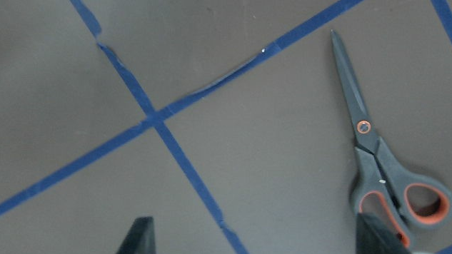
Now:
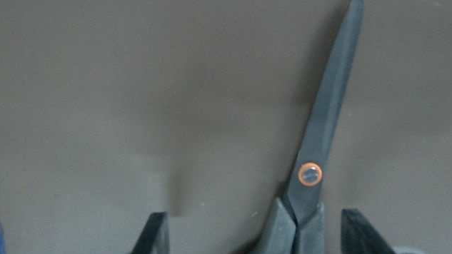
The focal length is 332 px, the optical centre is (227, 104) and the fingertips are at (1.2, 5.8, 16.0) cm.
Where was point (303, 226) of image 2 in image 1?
[377, 153]
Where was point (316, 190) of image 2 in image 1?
[372, 132]
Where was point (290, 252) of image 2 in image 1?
[378, 169]
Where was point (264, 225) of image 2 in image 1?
[357, 164]
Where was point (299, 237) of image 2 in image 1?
[378, 159]
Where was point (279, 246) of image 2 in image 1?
[370, 169]
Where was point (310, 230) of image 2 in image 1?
[381, 153]
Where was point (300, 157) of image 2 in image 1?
[354, 121]
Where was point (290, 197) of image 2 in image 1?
[361, 143]
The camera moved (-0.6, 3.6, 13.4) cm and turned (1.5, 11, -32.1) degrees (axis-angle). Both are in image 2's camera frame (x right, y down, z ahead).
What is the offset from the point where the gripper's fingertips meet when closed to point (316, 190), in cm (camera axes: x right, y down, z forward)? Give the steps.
Same point in image 1: (372, 132)
Lens distortion: small
Corrected for the turn = (372, 132) rotated by (-1.5, -11, 32.1) degrees = (268, 191)
Disparity in x = 268 - 316 = -48 px
Pixels from centre = 268 - 227 = 41 px
Depth = (focal length * move right - pixels from centre * move ahead) / disparity = (332 * (-0.6) - 41 * 13.4) / (-48) = (-199.2 - 549.4) / (-48) = -748.6 / (-48) = 15.6 cm
Right of the camera = (x - centre x) * depth / focal length = (316 - 227) * 15.6 / 332 = 4.2 cm
Down from the camera = (y - centre y) * depth / focal length = (190 - 104) * 15.6 / 332 = 4.0 cm
From the fingertips = (right, down, depth) - fingertips = (4.2, 4.0, 15.6) - (1.2, 5.8, 16.0) = (3.0, -1.8, -0.4) cm
Between the fingers? maybe
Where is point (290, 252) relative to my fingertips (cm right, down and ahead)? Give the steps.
Same point in image 1: (378, 169)
Lens distortion: small
Corrected for the turn = (378, 169) rotated by (-1.5, -11, 32.1) degrees = (254, 225)
Disparity in x = 254 - 290 = -36 px
Pixels from centre = 254 - 227 = 27 px
Depth = (focal length * move right - pixels from centre * move ahead) / disparity = (332 * (-0.6) - 27 * 13.4) / (-36) = (-199.2 - 361.8) / (-36) = -561 / (-36) = 15.6 cm
Right of the camera = (x - centre x) * depth / focal length = (290 - 227) * 15.6 / 332 = 3.0 cm
Down from the camera = (y - centre y) * depth / focal length = (252 - 104) * 15.6 / 332 = 7.0 cm
From the fingertips = (right, down, depth) - fingertips = (3.0, 7.0, 15.6) - (1.2, 5.8, 16.0) = (1.8, 1.2, -0.4) cm
Between the fingers? maybe
